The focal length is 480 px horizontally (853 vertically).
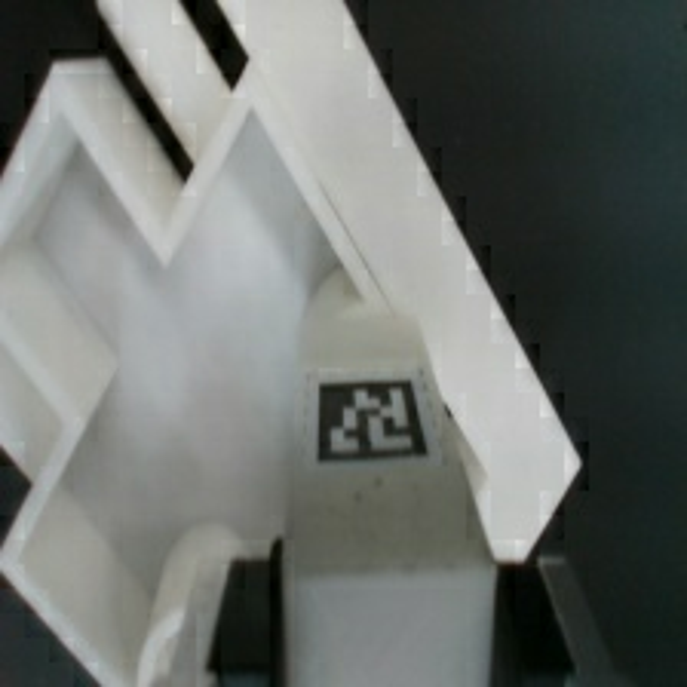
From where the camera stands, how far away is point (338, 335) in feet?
0.343

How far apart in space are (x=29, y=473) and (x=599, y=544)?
19.1 centimetres

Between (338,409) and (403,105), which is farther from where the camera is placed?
(403,105)

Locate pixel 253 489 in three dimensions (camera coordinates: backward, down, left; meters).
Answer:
(-0.162, 0.028, 0.032)

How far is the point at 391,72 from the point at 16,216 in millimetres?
103

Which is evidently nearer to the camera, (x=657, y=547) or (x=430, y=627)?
(x=430, y=627)

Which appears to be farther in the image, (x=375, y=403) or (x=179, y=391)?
(x=179, y=391)

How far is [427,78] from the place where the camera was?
145 millimetres

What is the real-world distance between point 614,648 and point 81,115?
208 mm

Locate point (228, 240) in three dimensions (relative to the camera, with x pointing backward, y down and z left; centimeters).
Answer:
(-14.7, -1.7, 3.6)

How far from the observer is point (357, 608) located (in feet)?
0.218

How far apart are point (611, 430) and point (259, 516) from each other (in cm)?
12.5

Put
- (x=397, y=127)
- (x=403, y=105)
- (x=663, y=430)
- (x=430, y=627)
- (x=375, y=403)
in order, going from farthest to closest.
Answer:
(x=663, y=430) → (x=403, y=105) → (x=397, y=127) → (x=375, y=403) → (x=430, y=627)

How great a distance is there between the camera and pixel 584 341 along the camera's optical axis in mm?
165

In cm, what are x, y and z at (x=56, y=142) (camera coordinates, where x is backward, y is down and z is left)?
(-12.5, -2.8, 7.5)

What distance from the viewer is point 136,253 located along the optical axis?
0.145m

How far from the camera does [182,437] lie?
157 mm

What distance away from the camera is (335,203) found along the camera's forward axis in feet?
0.395

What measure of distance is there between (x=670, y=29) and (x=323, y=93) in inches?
4.43

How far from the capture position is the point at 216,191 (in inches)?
5.67

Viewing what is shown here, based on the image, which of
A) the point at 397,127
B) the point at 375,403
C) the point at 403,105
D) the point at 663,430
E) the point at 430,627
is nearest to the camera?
the point at 430,627

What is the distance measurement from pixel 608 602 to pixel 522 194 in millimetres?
99

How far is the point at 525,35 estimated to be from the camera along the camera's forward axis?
146mm
